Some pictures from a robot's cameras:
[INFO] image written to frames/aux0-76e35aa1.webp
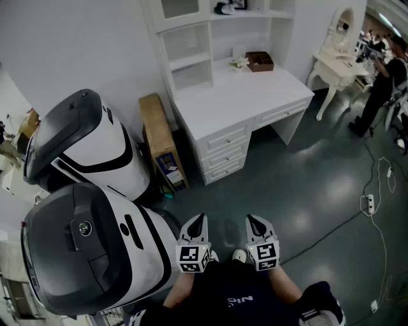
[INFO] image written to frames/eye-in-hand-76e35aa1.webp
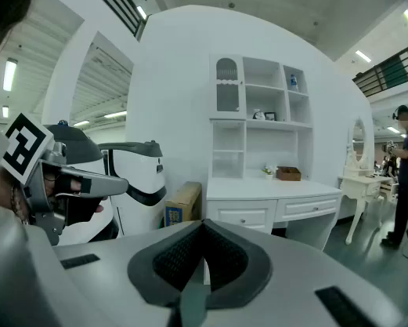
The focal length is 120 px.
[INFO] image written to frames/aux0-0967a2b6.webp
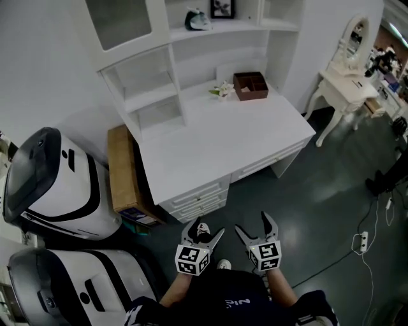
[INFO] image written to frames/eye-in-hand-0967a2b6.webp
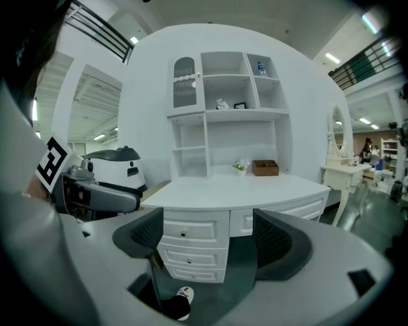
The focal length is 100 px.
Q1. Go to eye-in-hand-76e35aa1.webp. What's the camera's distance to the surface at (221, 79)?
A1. 86.2 centimeters

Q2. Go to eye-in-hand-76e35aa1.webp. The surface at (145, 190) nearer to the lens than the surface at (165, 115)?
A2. yes

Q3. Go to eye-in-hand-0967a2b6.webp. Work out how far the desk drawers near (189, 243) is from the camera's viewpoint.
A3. 37.2 centimeters

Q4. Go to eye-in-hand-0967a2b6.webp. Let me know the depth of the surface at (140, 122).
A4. 107.1 centimeters

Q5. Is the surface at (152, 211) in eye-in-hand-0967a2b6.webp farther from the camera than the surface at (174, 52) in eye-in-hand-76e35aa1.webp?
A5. no

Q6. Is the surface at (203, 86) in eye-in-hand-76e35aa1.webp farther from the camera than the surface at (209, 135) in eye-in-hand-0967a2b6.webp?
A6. yes

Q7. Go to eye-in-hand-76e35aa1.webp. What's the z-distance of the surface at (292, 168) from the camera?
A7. 102.5 centimeters

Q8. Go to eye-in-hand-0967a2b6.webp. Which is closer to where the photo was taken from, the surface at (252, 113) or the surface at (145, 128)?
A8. the surface at (252, 113)

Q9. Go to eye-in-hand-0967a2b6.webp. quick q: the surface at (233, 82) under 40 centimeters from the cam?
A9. no

